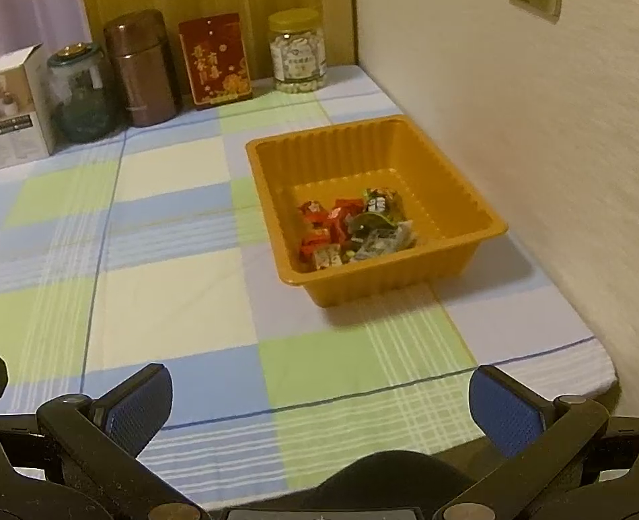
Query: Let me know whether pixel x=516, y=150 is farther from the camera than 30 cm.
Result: yes
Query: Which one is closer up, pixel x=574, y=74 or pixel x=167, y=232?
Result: pixel x=574, y=74
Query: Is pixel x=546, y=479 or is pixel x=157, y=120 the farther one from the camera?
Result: pixel x=157, y=120
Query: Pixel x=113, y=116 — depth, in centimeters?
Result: 82.7
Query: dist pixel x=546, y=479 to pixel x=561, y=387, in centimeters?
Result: 36.3
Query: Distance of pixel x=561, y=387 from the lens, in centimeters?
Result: 37.7
